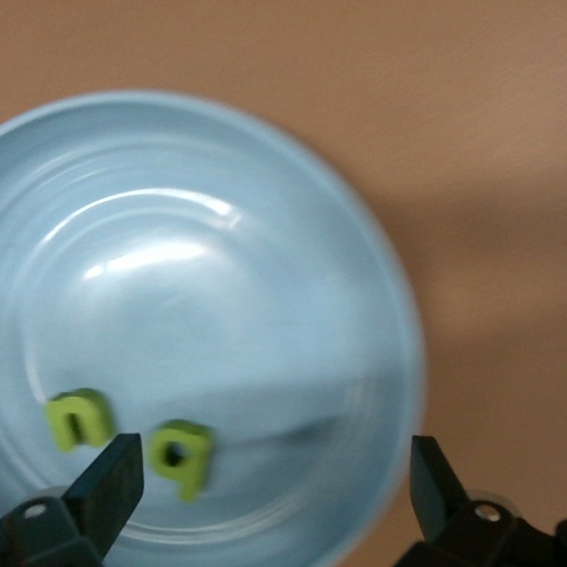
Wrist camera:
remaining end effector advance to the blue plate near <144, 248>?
about 0.9in

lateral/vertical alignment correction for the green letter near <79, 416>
3.2in to the left; 0.3in up

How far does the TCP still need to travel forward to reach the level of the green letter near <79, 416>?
about 0.8in

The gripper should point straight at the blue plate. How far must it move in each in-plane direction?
2.1in to the left; 3.0in up

